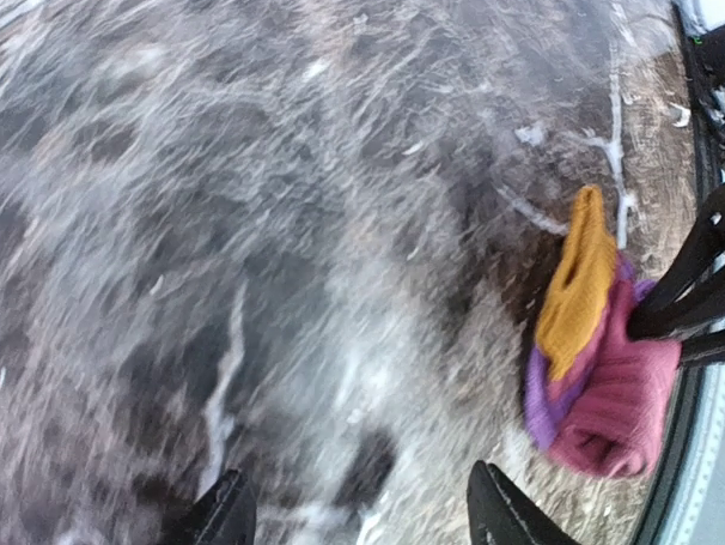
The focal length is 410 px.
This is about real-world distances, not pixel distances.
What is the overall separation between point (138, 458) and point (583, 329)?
0.475 ft

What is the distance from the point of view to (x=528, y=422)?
135mm

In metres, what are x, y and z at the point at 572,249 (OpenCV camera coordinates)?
(0.079, -0.008, 0.141)

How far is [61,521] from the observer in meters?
0.073

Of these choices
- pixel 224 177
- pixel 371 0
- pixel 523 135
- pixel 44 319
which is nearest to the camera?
pixel 44 319

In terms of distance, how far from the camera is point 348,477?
108mm

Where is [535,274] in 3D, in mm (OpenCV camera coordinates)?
(65, 1, 146)

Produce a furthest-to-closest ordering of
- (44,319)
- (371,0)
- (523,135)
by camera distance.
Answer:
(523,135)
(371,0)
(44,319)

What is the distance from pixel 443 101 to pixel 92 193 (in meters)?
0.117

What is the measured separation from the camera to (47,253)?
0.268 ft

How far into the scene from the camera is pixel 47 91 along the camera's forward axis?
0.083m

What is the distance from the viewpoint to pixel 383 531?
0.110 m

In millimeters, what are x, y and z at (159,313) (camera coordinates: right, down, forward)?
(-50, 10, 93)

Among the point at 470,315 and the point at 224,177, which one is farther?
the point at 470,315

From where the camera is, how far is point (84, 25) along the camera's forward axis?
0.088 metres

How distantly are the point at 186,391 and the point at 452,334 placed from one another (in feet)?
0.264

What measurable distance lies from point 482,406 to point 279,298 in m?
0.077

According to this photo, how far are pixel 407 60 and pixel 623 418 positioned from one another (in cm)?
14.5

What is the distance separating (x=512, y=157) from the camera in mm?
149

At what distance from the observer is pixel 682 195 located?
8.89 inches

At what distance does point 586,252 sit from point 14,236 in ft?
0.602

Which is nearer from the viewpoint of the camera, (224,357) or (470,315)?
(224,357)
